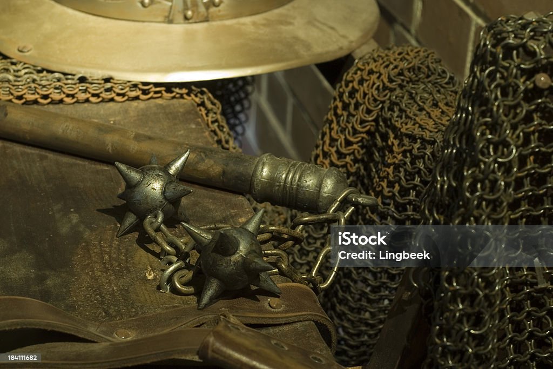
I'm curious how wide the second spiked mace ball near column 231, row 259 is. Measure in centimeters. 10.1 cm
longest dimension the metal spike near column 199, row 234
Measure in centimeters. 3.2 cm
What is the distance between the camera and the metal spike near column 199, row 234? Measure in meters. 1.060 m
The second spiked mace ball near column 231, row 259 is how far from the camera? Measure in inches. 40.7 in
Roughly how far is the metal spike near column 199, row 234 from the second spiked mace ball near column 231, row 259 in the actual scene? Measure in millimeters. 46 mm
